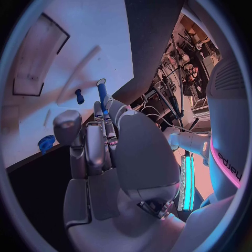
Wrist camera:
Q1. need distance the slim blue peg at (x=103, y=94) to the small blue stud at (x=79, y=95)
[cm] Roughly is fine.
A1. 4cm.

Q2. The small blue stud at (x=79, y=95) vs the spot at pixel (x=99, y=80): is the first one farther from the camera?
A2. No.

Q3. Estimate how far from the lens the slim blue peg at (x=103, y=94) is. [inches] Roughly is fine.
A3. 5in.

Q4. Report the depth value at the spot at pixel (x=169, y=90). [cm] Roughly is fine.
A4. 56cm.

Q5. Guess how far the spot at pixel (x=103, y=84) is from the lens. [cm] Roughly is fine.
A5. 14cm.

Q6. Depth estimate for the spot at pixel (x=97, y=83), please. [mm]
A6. 133mm.

